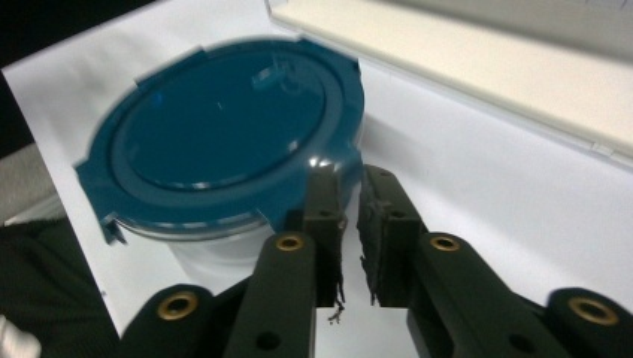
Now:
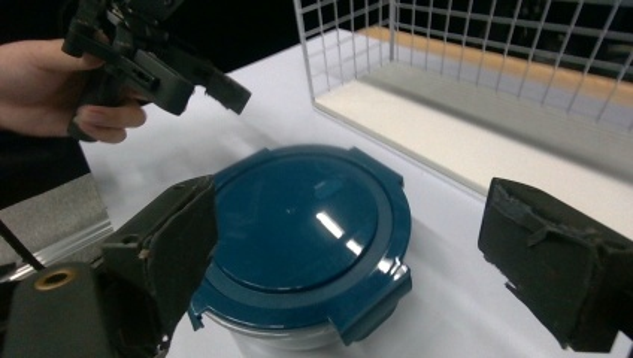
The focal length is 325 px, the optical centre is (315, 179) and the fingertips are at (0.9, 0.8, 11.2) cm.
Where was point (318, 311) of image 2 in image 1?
[246, 205]
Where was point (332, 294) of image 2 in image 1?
[264, 186]
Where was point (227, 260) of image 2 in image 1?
[143, 163]
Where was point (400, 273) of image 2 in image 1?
[350, 158]
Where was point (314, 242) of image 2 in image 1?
[246, 135]
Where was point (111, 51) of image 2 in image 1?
out of view
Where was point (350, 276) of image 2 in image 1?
[287, 166]
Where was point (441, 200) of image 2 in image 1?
[411, 102]
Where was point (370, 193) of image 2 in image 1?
[318, 79]
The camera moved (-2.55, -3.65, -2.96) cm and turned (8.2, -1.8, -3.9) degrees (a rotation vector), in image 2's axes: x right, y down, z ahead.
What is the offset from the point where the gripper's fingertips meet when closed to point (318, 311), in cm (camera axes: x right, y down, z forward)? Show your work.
In image 1: (246, 205)
Lens distortion: small
Corrected for the turn = (246, 205) rotated by (-8.2, 1.8, 3.9) degrees = (252, 248)
Disparity in x = 252 − 318 = -66 px
Pixels from centre = 252 − 315 = -63 px
Depth = (focal length × move right − pixels from centre × move ahead) ÷ disparity = (325 × (-2.55) − (-63) × (-2.96)) ÷ (-66) = (-828.75 − 186.48) ÷ (-66) = -1015.23 ÷ (-66) = 15.4 cm
Right of the camera = (x − centre x) × depth ÷ focal length = (318 − 315) × 15.4 ÷ 325 = 0.1 cm
Down from the camera = (y − centre y) × depth ÷ focal length = (311 − 179) × 15.4 ÷ 325 = 6.3 cm
Offset = (right, down, depth) − fingertips = (0.1, 6.3, 15.4) − (0.9, 0.8, 11.2) = (-0.8, 5.5, 4.2) cm
Would closing now pinch that exact spot? no
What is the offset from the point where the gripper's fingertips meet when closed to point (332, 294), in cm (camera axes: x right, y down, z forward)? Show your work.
In image 1: (264, 186)
Lens distortion: small
Corrected for the turn = (264, 186) rotated by (-8.2, 1.8, 3.9) degrees = (272, 230)
Disparity in y = 230 − 294 = -64 px
Pixels from centre = 230 − 179 = 51 px
Depth = (focal length × move down − pixels from centre × move ahead) ÷ disparity = (325 × (-3.65) − 51 × (-2.96)) ÷ (-64) = (-1186.25 − (-150.96)) ÷ (-64) = -1035.29 ÷ (-64) = 16.2 cm
Right of the camera = (x − centre x) × depth ÷ focal length = (332 − 315) × 16.2 ÷ 325 = 0.8 cm
Down from the camera = (y − centre y) × depth ÷ focal length = (294 − 179) × 16.2 ÷ 325 = 5.7 cm
Offset = (right, down, depth) − fingertips = (0.8, 5.7, 16.2) − (0.9, 0.8, 11.2) = (-0.1, 4.9, 5.0) cm
Would closing now pinch that exact spot? no
